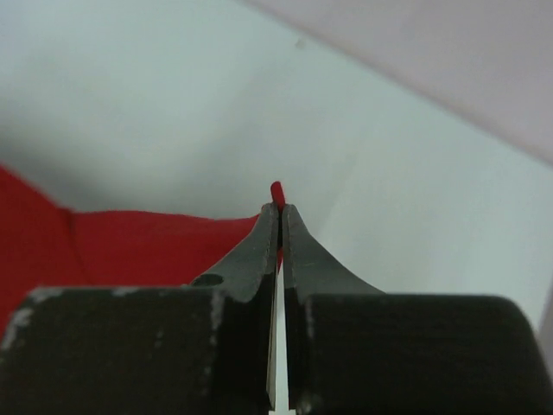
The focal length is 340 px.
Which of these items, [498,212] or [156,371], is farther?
[498,212]

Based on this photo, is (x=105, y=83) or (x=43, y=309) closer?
(x=43, y=309)

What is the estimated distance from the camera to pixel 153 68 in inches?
17.54

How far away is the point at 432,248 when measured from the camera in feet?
1.376

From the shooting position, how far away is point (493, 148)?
446mm

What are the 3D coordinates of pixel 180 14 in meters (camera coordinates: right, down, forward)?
(-0.138, -0.259, 0.465)

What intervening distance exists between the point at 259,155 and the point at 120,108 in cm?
19.1

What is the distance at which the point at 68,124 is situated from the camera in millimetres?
419

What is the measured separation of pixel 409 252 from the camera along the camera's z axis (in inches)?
16.38

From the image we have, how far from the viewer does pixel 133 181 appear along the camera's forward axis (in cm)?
41.0

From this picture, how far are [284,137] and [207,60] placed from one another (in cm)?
15.0

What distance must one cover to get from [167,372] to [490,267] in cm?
48.4

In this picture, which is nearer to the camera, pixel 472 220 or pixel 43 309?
pixel 43 309

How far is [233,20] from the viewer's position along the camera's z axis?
46.1 cm

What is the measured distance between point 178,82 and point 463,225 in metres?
0.420

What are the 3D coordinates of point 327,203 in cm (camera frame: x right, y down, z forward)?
(6.0, 0.4, 42.0)

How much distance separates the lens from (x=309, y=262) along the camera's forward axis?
89 mm

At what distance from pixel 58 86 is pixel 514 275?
0.643 m

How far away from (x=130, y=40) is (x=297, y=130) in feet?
0.851

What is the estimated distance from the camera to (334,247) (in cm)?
40.9

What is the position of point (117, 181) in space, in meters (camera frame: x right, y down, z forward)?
(-0.198, -0.022, 0.407)
